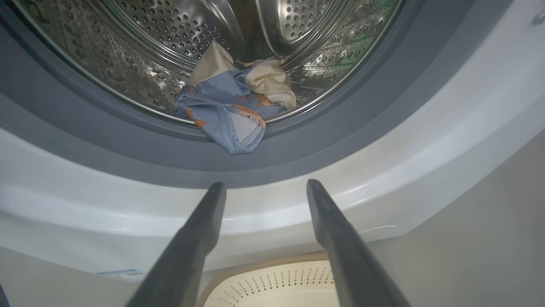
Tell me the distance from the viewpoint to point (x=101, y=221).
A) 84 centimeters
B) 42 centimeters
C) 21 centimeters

C) 21 centimeters

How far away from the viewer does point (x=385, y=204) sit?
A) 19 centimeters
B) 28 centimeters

B) 28 centimeters

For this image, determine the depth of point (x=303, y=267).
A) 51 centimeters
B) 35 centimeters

B) 35 centimeters

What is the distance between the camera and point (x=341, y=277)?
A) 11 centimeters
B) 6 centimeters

B) 6 centimeters

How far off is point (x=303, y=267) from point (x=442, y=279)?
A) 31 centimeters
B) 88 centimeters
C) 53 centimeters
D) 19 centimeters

A) 31 centimeters

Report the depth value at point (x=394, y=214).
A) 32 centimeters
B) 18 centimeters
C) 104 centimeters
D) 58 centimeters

A) 32 centimeters

